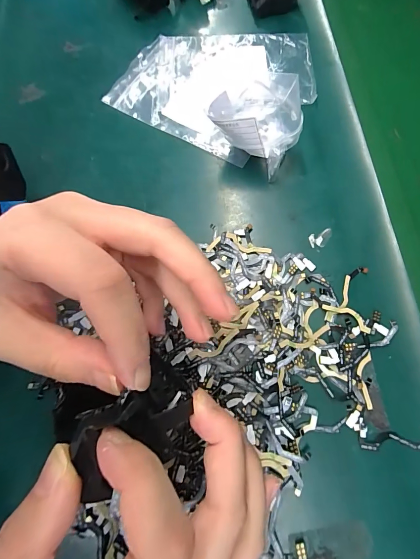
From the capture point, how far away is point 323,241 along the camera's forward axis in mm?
241

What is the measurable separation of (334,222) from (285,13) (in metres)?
0.251

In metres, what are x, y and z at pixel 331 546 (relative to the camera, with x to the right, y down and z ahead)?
(0.075, 0.152, 0.204)

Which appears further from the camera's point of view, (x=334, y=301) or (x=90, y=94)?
(x=90, y=94)

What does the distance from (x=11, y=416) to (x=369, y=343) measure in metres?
0.242

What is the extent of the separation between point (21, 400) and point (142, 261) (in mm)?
151

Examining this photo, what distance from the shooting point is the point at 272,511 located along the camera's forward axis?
211 millimetres

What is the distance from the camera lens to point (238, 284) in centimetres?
23.8

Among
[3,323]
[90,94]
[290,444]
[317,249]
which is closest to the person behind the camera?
[3,323]

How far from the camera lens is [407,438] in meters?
0.205

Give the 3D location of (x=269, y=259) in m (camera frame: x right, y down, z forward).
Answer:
(0.049, -0.019, 0.242)

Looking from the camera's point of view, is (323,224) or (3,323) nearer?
(3,323)

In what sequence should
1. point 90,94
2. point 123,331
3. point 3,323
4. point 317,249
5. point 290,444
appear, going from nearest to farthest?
point 123,331 < point 3,323 < point 290,444 < point 317,249 < point 90,94

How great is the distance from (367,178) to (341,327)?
125 millimetres

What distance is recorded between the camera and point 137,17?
32.4 centimetres

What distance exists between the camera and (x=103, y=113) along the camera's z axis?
302mm

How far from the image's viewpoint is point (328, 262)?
236 millimetres

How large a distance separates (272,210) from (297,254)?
0.142 feet

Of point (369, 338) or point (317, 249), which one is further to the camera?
point (317, 249)

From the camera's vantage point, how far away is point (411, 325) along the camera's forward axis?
0.702ft

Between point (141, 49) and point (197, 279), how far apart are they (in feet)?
0.952

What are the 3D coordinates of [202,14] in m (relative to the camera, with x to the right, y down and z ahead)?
(-0.006, -0.301, 0.323)

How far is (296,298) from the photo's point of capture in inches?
9.08
